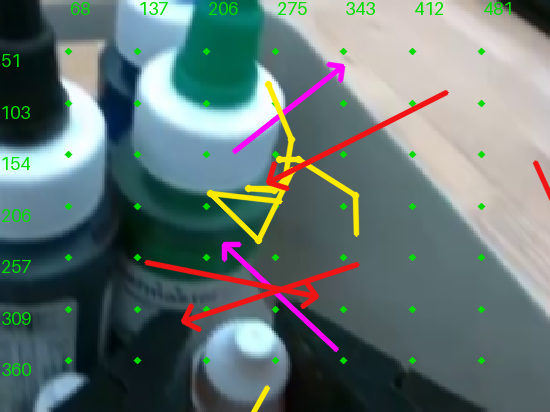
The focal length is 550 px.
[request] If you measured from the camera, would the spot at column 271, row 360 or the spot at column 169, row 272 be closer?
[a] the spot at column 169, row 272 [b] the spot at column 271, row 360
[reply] b
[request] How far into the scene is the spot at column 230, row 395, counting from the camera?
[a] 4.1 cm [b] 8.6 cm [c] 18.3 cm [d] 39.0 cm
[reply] b
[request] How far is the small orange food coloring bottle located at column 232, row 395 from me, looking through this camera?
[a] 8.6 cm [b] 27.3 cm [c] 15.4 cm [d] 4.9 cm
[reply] a
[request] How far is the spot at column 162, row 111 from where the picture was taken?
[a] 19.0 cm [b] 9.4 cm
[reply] b
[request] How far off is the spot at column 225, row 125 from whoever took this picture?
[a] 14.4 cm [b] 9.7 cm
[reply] b
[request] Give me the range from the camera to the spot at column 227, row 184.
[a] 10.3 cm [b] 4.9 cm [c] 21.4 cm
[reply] a
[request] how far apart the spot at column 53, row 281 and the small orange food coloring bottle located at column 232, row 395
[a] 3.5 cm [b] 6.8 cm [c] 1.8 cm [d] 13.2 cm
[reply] a
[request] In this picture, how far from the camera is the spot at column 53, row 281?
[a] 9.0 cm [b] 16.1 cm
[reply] a
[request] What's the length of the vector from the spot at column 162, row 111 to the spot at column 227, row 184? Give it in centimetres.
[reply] 1.8 cm
